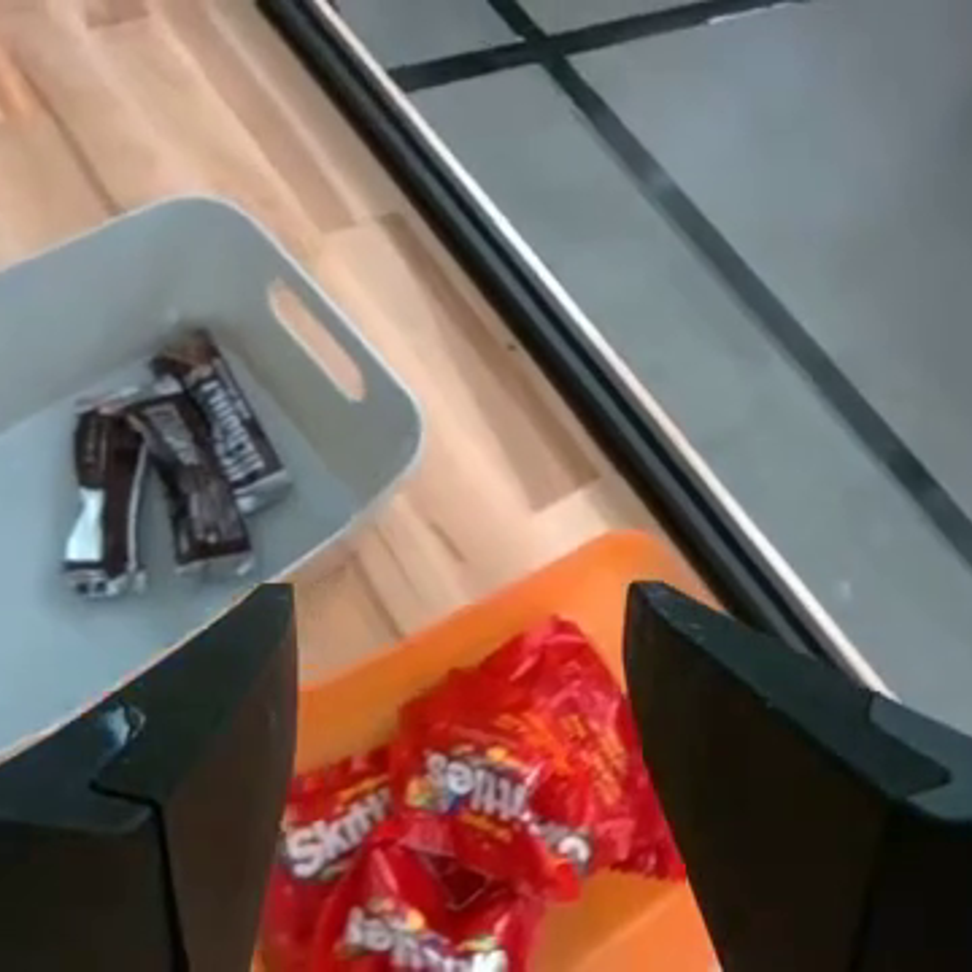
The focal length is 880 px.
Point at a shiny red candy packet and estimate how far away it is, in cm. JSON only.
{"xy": [395, 919], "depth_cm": 26.7}
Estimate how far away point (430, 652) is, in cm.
28.8
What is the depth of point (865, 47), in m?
2.18
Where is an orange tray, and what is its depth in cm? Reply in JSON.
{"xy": [630, 927], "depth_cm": 29.1}
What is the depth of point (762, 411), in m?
1.58
